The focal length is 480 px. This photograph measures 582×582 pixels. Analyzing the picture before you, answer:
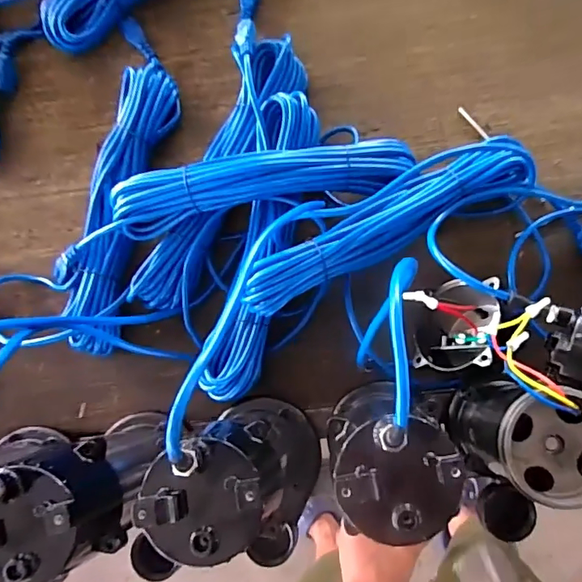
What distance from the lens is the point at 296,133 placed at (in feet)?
1.849

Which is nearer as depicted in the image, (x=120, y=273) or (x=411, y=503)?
(x=411, y=503)

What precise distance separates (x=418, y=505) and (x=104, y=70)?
681 mm

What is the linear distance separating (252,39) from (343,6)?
0.139m

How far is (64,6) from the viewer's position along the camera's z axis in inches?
25.97

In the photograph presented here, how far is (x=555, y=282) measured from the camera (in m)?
0.538

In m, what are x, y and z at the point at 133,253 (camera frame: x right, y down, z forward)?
(-0.183, -0.042, 0.599)

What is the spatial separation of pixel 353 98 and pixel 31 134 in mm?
421

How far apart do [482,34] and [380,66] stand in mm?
137

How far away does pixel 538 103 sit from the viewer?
0.600 m

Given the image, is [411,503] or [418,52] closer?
[411,503]

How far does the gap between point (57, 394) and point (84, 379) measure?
0.037 metres

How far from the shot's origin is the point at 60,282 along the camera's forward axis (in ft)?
2.001

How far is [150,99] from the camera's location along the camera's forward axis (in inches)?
24.25

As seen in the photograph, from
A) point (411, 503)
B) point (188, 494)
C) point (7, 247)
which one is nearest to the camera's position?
point (411, 503)

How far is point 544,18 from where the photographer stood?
0.629m

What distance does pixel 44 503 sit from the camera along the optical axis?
342mm

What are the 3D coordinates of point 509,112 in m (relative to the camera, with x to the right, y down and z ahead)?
(0.278, -0.224, 0.595)

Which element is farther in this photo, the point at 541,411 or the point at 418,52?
the point at 418,52

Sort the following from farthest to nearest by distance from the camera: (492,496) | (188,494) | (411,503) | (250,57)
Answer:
(250,57) → (492,496) → (188,494) → (411,503)

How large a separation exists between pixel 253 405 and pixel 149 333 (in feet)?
0.529

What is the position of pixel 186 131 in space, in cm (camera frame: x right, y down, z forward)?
(-13.0, -20.3, 64.8)

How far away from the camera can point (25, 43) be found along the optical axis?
2.305 feet
